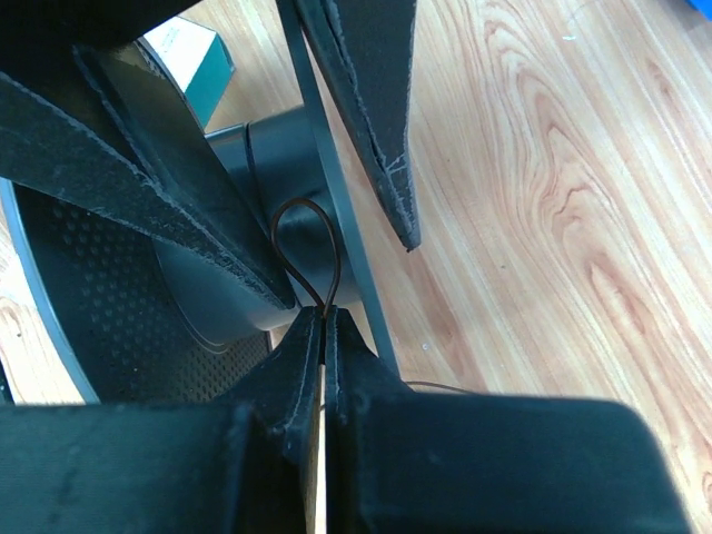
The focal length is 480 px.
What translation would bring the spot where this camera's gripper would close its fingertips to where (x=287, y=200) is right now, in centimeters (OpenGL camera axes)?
(-0.6, 3.8, -0.4)

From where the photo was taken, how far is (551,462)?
0.107ft

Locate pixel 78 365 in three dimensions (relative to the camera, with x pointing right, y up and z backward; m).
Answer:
(-0.064, -0.023, -0.105)

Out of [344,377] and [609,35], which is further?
[609,35]

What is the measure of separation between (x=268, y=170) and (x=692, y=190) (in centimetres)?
25.7

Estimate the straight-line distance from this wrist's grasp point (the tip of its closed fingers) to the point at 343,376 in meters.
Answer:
0.060

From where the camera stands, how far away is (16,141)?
2.50 inches

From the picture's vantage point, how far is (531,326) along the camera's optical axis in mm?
280

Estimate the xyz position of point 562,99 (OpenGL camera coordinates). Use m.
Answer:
(0.123, 0.100, -0.293)

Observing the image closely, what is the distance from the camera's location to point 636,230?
0.283 meters

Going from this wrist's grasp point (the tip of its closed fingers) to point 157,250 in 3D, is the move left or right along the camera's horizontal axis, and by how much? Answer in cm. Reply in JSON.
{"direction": "left", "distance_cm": 4.8}

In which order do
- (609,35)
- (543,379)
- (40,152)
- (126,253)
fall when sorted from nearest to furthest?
(40,152)
(126,253)
(543,379)
(609,35)

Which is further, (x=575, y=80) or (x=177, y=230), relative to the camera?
(x=575, y=80)

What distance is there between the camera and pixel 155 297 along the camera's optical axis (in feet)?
0.475

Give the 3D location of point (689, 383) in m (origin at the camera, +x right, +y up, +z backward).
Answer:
(0.182, -0.064, -0.273)

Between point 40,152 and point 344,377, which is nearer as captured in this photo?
point 40,152

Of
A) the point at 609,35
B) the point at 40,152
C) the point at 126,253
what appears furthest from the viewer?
the point at 609,35

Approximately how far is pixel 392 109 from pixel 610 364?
0.245m

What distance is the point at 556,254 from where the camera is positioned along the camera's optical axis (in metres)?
0.283

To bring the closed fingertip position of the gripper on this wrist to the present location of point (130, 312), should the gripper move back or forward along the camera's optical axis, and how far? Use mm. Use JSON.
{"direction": "back", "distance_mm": 18}

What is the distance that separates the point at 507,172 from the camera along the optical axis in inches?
11.41

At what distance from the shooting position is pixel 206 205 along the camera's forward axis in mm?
98

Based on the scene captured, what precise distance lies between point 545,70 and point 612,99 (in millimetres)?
42

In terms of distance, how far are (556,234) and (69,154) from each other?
26.8 centimetres

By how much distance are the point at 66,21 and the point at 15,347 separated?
0.948 ft

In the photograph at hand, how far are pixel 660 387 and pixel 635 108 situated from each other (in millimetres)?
161

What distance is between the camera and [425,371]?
0.279 metres
